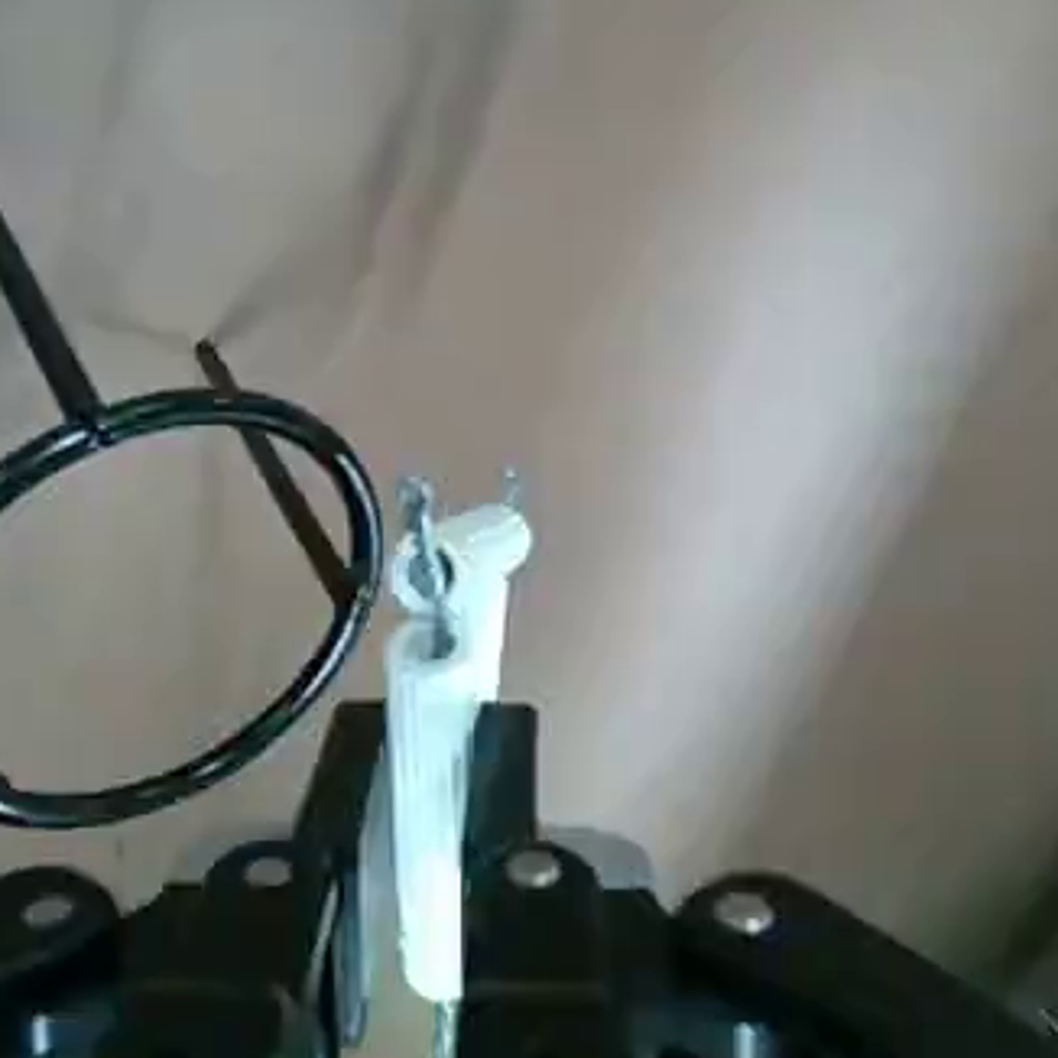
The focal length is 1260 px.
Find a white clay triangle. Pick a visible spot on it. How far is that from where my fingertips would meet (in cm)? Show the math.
Where the fingertips would meet: pixel (439, 774), depth: about 15.6 cm
White clay triangle: pixel (433, 692), depth: about 14.3 cm
Forward = object depth - fingertip depth = 14.3 - 15.6 = -1.3 cm
Right of the fingertips: about 0.0 cm
Down from the fingertips: about -1.3 cm
Distance = sqrt(forward^2 + right^2 + down^2) = sqrt((-1.3)^2 + 0.0^2 + (-1.3)^2) = 1.8 cm
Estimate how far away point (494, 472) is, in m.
0.41
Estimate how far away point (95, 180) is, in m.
0.29
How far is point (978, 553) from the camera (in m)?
0.66
